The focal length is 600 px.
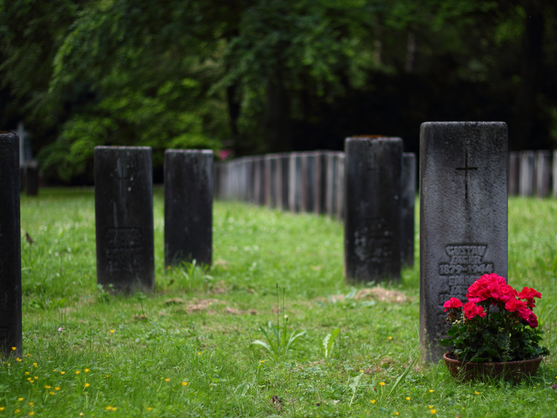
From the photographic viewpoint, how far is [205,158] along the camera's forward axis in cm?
783

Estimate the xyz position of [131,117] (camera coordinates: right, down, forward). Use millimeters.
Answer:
(-5110, -3175, 20957)

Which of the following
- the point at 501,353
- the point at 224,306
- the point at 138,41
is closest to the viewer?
the point at 501,353

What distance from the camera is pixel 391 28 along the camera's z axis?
69.0 ft

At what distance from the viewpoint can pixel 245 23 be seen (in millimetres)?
17272

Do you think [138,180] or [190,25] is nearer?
[138,180]

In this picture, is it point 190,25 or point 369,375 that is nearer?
point 369,375

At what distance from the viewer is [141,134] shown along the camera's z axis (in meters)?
21.6

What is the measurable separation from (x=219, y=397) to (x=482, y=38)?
103 ft

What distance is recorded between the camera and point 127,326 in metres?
5.26

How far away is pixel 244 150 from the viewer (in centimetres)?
2493

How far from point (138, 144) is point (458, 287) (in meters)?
18.4

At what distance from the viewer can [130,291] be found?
21.6 ft

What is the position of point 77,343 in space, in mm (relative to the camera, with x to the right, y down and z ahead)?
(-1576, 1055, 4733)

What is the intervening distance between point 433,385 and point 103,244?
397cm

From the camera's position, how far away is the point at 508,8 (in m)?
22.9

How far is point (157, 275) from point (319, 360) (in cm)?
334

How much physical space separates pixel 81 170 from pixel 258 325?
21.3 metres

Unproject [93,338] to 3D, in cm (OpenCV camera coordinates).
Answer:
(-150, 105, 491)

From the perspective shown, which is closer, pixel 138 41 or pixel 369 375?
pixel 369 375

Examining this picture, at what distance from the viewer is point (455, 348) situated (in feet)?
13.5

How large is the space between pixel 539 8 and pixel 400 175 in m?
18.1

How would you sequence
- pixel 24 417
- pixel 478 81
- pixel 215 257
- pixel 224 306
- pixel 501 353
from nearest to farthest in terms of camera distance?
pixel 24 417 → pixel 501 353 → pixel 224 306 → pixel 215 257 → pixel 478 81
